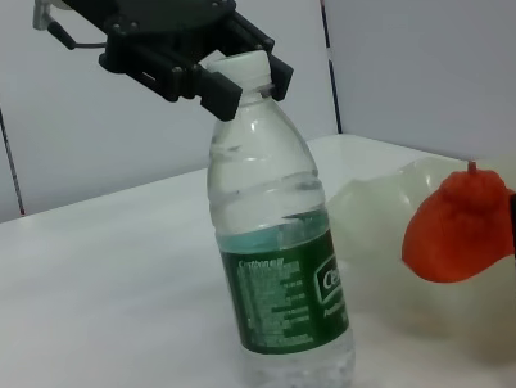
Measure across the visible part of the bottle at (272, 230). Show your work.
True size ≈ 5.7 cm
Edge pixels: (219, 241), (327, 220)
Apparent size = sqrt((327 - 219)^2 + (241 - 220)^2) = 110 px
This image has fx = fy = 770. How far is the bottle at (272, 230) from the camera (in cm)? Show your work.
Depth = focal length * true size / apparent size = 770 * 5.7 / 110 = 39.9 cm
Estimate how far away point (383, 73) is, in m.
0.88
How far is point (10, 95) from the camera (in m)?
0.87
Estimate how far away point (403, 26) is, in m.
0.83
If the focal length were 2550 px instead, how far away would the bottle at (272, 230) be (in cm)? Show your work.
Depth = focal length * true size / apparent size = 2550 * 5.7 / 110 = 132.1 cm
